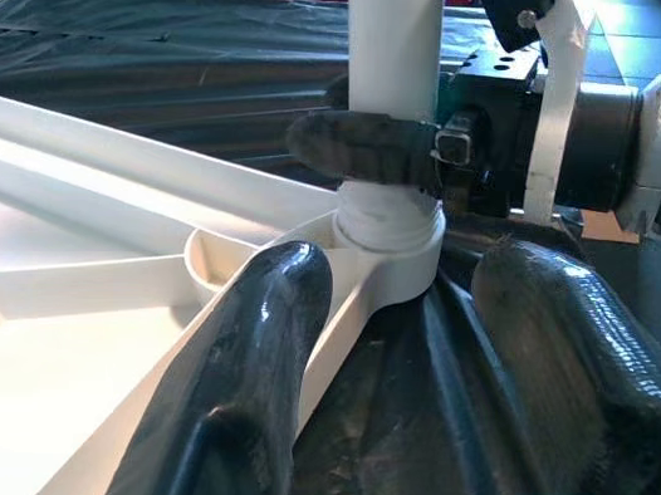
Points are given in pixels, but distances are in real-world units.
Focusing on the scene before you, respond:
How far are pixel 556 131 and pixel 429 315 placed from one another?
9.2cm

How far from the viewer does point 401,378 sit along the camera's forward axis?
18.9 cm

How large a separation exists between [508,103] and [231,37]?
0.36 m

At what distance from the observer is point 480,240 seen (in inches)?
9.78

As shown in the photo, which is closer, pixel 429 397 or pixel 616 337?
pixel 616 337

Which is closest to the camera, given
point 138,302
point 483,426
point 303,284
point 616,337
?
point 616,337

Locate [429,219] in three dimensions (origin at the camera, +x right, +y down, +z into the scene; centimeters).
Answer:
(4.1, -1.2, 20.7)

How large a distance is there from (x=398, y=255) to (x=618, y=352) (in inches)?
5.79

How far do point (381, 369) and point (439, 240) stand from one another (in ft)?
0.20

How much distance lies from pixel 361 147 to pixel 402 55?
0.03 m

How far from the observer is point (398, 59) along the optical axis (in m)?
0.17

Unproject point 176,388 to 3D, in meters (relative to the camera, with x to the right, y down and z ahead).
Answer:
(-0.018, 0.017, 0.064)

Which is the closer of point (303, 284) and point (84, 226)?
point (303, 284)

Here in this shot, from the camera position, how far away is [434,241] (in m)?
0.21

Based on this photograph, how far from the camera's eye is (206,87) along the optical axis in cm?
38.2

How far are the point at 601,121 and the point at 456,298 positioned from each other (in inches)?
3.65

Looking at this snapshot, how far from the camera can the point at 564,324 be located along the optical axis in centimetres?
6.7

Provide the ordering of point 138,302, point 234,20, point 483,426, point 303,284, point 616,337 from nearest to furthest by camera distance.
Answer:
point 616,337
point 303,284
point 483,426
point 138,302
point 234,20

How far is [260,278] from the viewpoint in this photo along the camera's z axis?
0.08 metres

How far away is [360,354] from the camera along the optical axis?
0.20m

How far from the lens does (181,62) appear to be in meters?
0.42

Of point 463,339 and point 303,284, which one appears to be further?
point 463,339

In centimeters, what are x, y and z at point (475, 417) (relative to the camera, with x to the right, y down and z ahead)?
(5.1, 5.9, 17.6)
